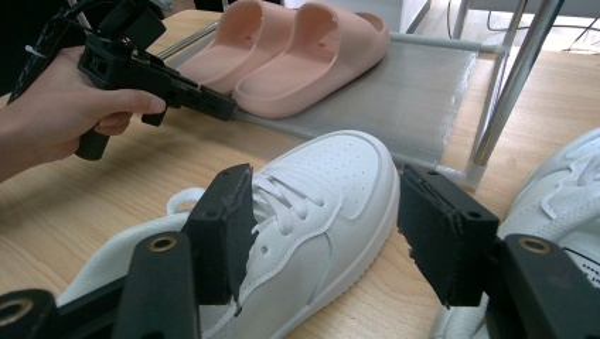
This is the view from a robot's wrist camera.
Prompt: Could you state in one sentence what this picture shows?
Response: The picture shows a black gripper positioned around a white sneaker, while a hand holds another black device near a pair of pink slip-on shoes on a rack.

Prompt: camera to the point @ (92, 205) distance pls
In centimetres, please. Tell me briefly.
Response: 28.5 cm.

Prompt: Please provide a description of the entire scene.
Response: A white sneaker lies on a light wood-grain surface between the dark jaws of a gripper, with part of another white shoe at the right edge. Behind it, a pair of pink slip-on shoes rests on a rack with metal supports. At the left, a hand is holding a black device that extends toward the pink shoes.

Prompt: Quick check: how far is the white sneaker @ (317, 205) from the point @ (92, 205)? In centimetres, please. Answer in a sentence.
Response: The distance is about 23.4 cm.

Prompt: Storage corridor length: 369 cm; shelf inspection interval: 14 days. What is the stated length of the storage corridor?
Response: The stated length of the storage corridor is 369 cm.

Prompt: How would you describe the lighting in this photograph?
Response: Bright and fairly even.

